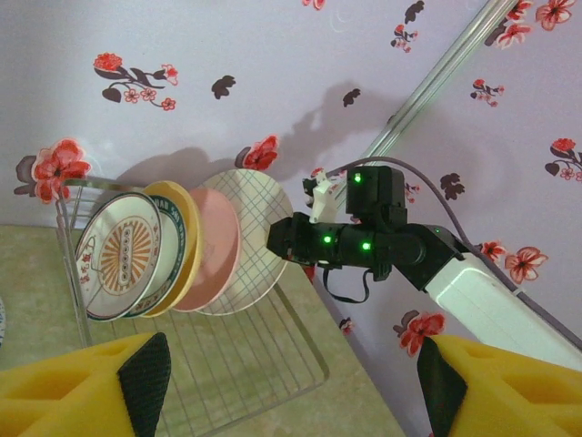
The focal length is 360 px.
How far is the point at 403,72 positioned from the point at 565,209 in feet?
1.28

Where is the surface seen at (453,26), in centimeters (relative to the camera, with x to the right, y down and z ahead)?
(32.1, -37.8, 70.0)

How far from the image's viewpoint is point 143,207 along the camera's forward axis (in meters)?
0.50

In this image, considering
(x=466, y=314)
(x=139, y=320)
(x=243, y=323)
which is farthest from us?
(x=243, y=323)

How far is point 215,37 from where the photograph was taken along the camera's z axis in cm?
50.0

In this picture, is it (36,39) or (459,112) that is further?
(459,112)

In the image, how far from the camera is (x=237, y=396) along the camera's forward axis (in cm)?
55.0

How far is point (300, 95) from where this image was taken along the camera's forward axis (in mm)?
643

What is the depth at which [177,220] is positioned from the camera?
0.50 metres

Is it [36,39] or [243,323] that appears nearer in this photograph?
[36,39]

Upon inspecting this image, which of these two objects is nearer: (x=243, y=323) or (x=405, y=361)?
(x=243, y=323)

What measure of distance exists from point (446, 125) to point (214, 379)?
0.66 m

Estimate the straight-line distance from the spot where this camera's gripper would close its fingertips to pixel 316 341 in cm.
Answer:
69.2

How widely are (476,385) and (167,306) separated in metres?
0.46

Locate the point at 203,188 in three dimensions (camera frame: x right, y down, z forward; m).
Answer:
(-0.144, -0.048, 0.585)

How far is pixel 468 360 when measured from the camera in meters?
0.07

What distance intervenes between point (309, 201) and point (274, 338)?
0.997ft

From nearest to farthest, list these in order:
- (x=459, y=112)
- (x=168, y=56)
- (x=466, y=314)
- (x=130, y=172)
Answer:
(x=466, y=314) < (x=168, y=56) < (x=130, y=172) < (x=459, y=112)

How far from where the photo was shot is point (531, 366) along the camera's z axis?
0.233 feet

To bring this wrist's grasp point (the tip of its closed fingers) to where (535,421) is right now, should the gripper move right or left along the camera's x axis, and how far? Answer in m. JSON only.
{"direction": "right", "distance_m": 0.036}

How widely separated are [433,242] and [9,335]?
0.52m

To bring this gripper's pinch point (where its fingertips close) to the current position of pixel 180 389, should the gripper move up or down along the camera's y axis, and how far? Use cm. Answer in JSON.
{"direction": "down", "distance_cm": 21.4}

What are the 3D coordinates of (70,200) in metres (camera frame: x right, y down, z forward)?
(-0.351, -0.028, 0.563)

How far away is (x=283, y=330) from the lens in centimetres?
71.6

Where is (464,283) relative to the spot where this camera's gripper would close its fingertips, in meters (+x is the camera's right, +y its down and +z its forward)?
(0.175, 0.037, 0.266)

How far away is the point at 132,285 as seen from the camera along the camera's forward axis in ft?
1.55

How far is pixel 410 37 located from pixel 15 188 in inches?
27.84
